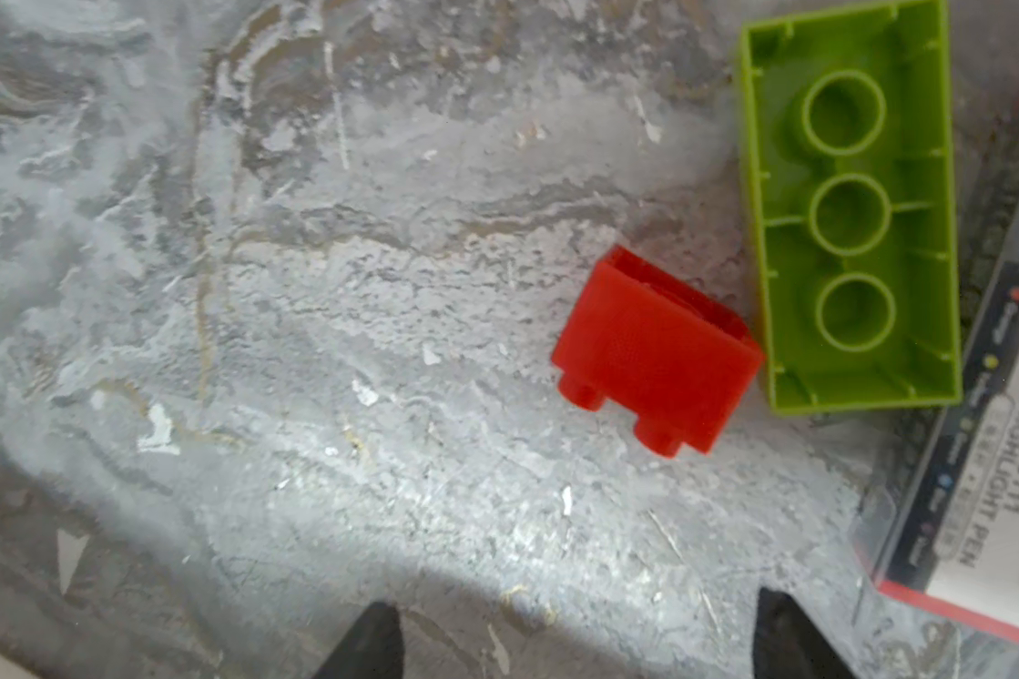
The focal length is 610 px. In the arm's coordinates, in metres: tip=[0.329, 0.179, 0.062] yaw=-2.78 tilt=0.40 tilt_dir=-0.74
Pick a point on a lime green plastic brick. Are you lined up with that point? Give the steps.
Lime green plastic brick: at (843, 74)
Going straight down, the gripper lands at: (600, 489)
Gap right in the picture ≈ 0.044 m
Gap up in the picture ≈ 0.082 m
Picture right, in the arm's axes = (cos(yaw), sin(yaw)) = (cos(-2.78), sin(-2.78)) = (-0.935, -0.354)
Picture up, in the arm's axes = (-sin(yaw), cos(yaw)) = (0.354, -0.935)
Move = gap right * picture right + gap up * picture up = 0.044 * (-0.935, -0.354) + 0.082 * (0.354, -0.935) = (-0.012, -0.092) m
New position = tip + move = (0.329, 0.179) + (-0.012, -0.092) = (0.317, 0.087) m
Distance to move = sqrt((-0.012)^2 + (-0.092)^2) = 0.093 m
Lined up (within 0.02 m)? 0.093 >= 0.02, so no
